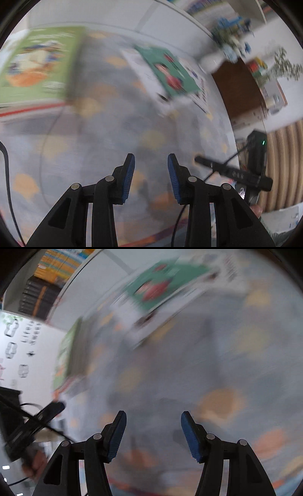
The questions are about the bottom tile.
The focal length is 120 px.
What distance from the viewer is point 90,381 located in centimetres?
25.9

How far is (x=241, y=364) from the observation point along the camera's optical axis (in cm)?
10.9

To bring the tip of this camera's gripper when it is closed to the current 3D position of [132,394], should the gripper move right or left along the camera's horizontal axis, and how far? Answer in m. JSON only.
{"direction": "left", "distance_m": 0.034}

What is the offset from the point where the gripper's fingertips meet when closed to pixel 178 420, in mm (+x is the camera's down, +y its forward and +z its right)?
(10, 11, 31)

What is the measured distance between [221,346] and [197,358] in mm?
37

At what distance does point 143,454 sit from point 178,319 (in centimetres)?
21.3

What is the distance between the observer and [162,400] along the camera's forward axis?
0.510 ft

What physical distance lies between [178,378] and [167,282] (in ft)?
0.673

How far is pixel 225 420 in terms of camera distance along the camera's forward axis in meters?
0.111

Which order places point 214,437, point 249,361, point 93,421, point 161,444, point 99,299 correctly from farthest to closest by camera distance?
point 99,299 > point 93,421 > point 161,444 > point 249,361 > point 214,437

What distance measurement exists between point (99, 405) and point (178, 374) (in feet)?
0.575

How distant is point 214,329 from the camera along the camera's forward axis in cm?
13.0

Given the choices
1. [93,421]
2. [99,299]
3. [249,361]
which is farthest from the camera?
[99,299]

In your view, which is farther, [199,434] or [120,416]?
[120,416]

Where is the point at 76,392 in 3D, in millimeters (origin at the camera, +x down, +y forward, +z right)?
(29, 295, -225)

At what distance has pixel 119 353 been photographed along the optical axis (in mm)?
214

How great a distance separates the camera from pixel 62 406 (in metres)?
0.131

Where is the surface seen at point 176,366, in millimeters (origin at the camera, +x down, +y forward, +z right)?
(-21, 152, 31)

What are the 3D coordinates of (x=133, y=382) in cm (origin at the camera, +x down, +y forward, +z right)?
(-0.1, 18.6, -3.2)

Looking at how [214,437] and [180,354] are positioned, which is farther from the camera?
[180,354]

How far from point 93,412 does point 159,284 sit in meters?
0.320

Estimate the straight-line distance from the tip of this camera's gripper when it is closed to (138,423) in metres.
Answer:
0.052

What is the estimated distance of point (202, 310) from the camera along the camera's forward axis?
5.53 inches

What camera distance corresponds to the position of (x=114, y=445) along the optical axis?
78 millimetres

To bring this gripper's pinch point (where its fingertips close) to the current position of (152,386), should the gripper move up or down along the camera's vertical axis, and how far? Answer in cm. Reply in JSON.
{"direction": "up", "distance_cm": 3.2}

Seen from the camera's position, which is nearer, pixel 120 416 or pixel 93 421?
pixel 120 416

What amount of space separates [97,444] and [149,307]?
0.765ft
